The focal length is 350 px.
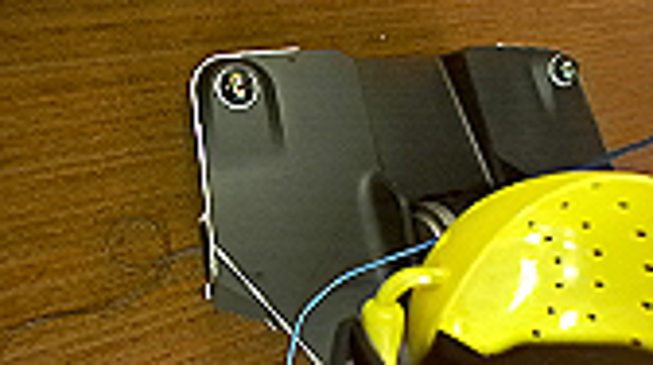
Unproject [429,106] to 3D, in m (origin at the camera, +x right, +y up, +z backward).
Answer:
(0.163, 0.120, -0.558)

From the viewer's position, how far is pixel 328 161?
0.451 m

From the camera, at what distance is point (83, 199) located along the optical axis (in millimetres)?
647

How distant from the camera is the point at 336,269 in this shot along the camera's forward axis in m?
0.414

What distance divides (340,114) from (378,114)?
0.079 m

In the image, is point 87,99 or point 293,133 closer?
point 293,133

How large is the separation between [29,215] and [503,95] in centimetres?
83.8

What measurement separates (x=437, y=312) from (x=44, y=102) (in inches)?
30.96

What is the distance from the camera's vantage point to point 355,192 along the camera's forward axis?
444 millimetres

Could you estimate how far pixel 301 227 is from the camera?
0.420 m

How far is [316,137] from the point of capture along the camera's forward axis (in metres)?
0.456

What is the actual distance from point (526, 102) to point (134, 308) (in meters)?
0.772

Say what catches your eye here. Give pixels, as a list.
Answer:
- yellow perforated bowl (546, 265)

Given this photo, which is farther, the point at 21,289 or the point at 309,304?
the point at 21,289

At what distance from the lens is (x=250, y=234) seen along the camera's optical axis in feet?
1.326

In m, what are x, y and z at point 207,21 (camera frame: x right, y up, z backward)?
(-0.244, 0.333, -0.725)

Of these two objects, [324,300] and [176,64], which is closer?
[324,300]

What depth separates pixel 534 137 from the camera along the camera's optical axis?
1.816 ft
